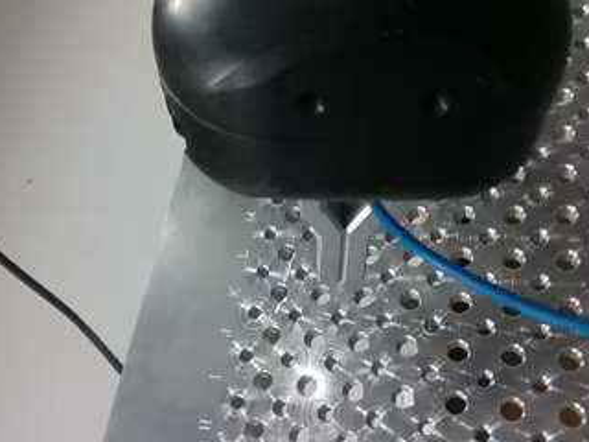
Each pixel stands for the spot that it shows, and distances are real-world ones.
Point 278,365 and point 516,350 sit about 0.098 m from each other.
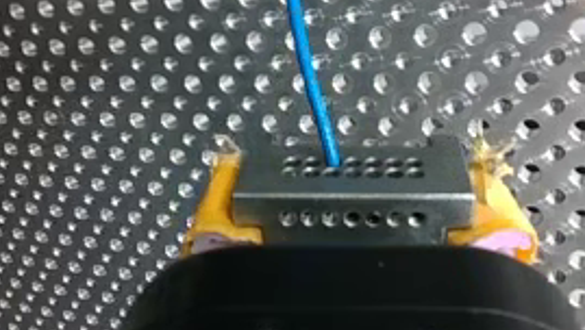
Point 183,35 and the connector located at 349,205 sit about 0.229 m from each other.
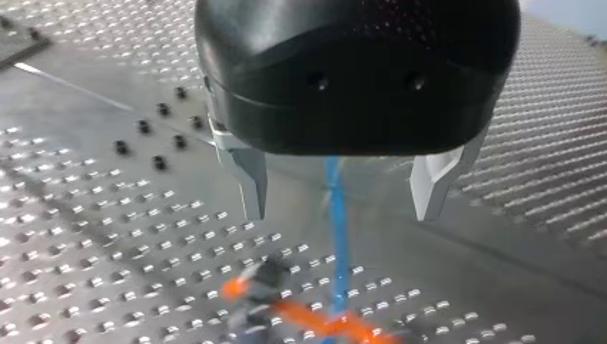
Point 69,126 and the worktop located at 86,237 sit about 0.109 m from each other.
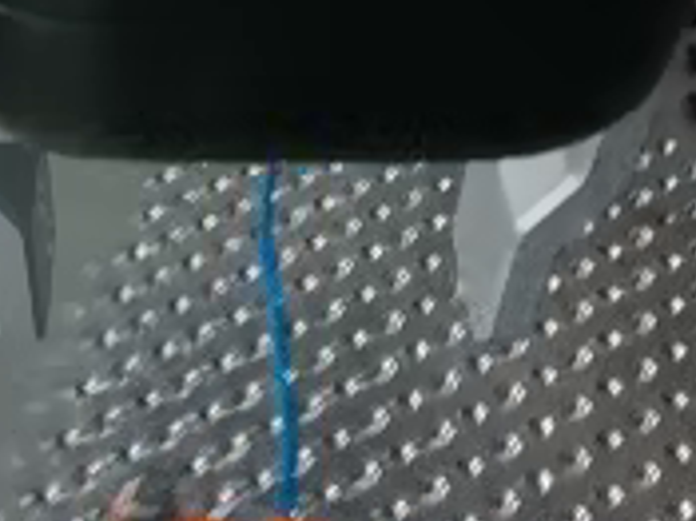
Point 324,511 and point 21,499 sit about 0.088 m from each other.
